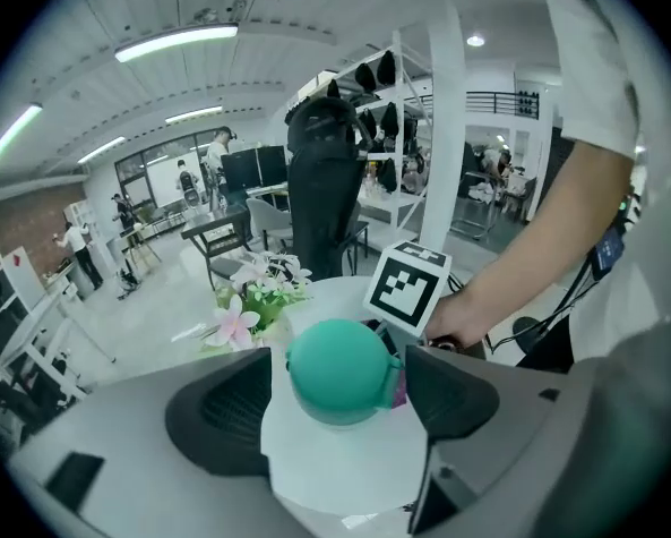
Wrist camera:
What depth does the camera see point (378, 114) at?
1096 mm
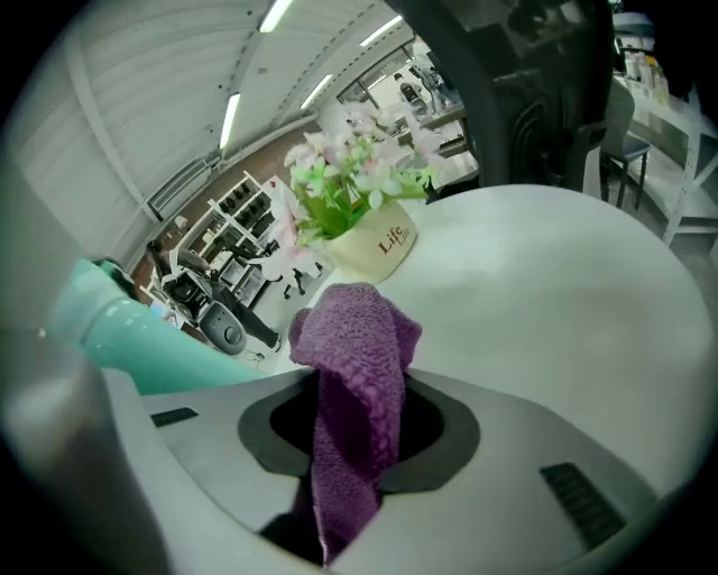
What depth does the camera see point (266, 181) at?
3225 mm
